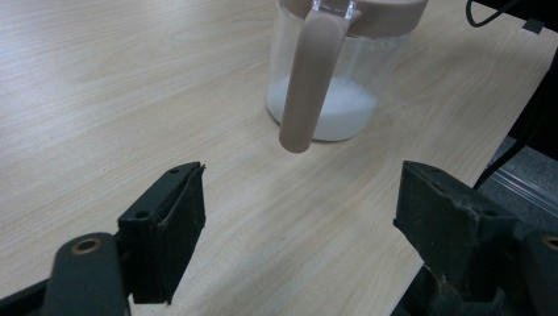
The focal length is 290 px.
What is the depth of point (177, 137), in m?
0.18
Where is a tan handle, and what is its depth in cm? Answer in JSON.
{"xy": [324, 28], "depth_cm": 11.6}
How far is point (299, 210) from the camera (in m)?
0.16
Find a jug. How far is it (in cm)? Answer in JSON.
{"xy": [340, 37], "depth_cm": 11.7}
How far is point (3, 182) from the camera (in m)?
0.15
